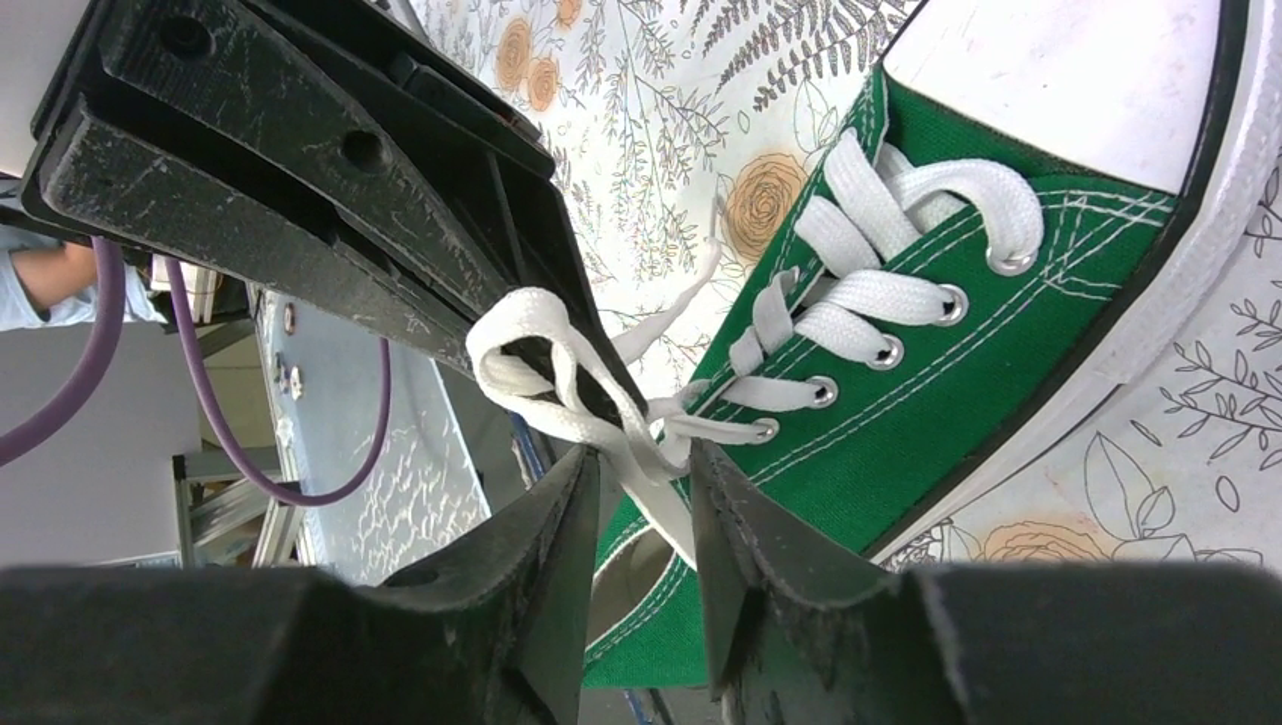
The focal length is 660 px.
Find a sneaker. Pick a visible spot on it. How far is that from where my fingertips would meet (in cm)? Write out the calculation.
Where the fingertips would meet: pixel (643, 450), depth ≈ 14.9 cm
Sneaker: pixel (1000, 252), depth ≈ 13.5 cm
Forward = object depth − fingertip depth = 13.5 − 14.9 = -1.4 cm
Right of the fingertips ≈ 7.4 cm
Down from the fingertips ≈ -4.3 cm
Total distance = √(forward² + right² + down²) = √((-1.4)² + 7.4² + (-4.3)²) = 8.7 cm
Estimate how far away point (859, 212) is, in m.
0.149
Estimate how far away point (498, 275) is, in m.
0.144
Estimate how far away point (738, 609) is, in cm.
8.2
